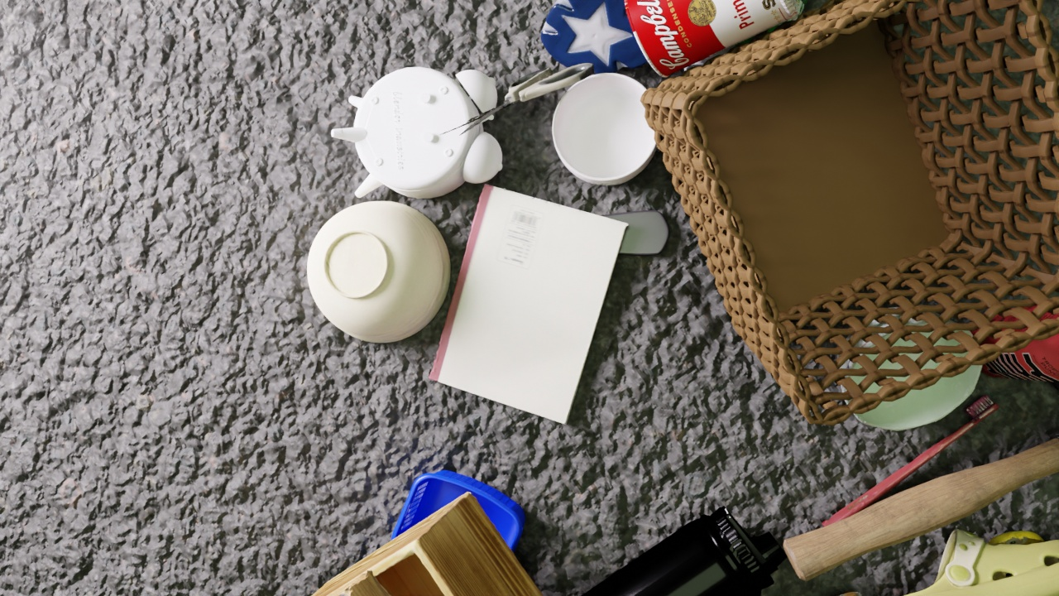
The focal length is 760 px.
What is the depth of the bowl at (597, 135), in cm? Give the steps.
Opposite edges: (603, 73), (603, 185)
Physical size parallel to the image plane ≈ 11.0 cm
Size in the image = 185 − 73 = 112 px
Distance from the camera = focal length × physical size ÷ size in the image = 760 × 11.0 ÷ 112 = 74.6 cm
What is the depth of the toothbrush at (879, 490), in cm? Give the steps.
Opposite edges: (825, 525), (991, 399)
Physical size parallel to the image plane ≈ 19.1 cm
Size in the image = √((991 − 825)² + (525 − 399)²) = 208 px
Distance from the camera = focal length × physical size ÷ size in the image = 760 × 19.1 ÷ 208 = 69.8 cm
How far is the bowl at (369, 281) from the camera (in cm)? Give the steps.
Opposite edges: (306, 272), (449, 272)
Physical size parallel to the image plane ≈ 14.5 cm
Size in the image = 449 − 306 = 143 px
Distance from the camera = focal length × physical size ÷ size in the image = 760 × 14.5 ÷ 143 = 77.1 cm
